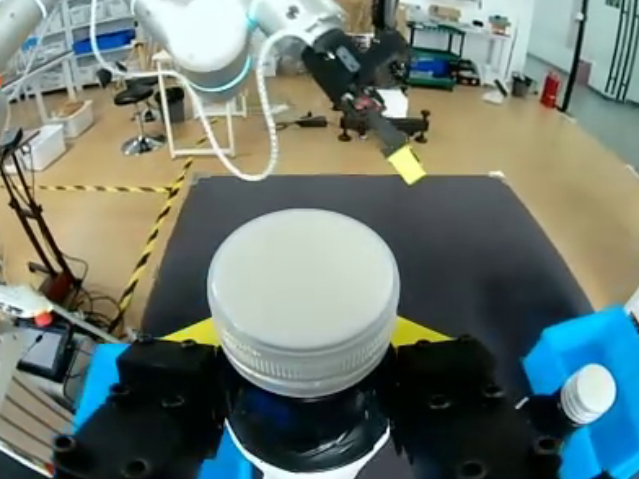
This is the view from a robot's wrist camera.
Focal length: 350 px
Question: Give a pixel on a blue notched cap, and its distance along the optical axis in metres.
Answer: I don't see a blue notched cap.

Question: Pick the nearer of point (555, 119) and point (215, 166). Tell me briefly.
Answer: Of point (555, 119) and point (215, 166), the shallower in depth is point (215, 166).

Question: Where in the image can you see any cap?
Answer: (304, 300)

